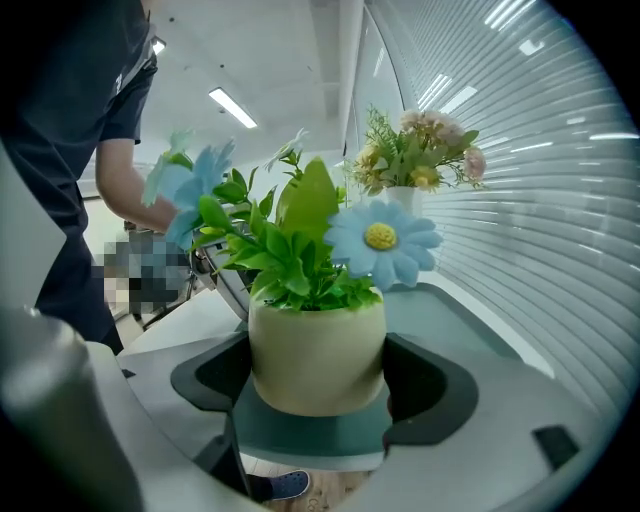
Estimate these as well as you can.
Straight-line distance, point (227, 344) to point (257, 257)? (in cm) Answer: about 5.7cm
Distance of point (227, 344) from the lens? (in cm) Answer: about 7.6cm
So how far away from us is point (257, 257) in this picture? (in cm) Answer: about 8.3cm
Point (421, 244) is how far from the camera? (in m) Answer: about 0.077m
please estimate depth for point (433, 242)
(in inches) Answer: about 3.0in
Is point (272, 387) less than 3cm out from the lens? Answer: no
